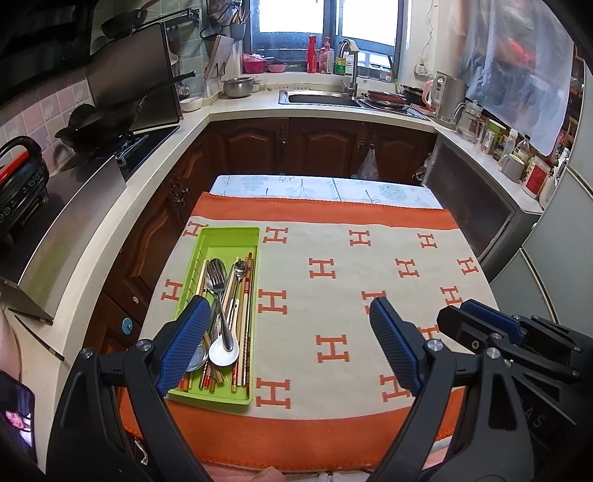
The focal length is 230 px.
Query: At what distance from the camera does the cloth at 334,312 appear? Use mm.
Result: 346 mm
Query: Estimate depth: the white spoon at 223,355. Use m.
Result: 0.269 m
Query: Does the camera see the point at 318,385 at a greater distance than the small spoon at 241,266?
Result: No
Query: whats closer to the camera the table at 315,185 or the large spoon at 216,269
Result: The large spoon
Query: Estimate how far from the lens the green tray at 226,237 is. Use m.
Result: 0.426 m
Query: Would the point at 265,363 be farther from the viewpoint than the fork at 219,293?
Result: No
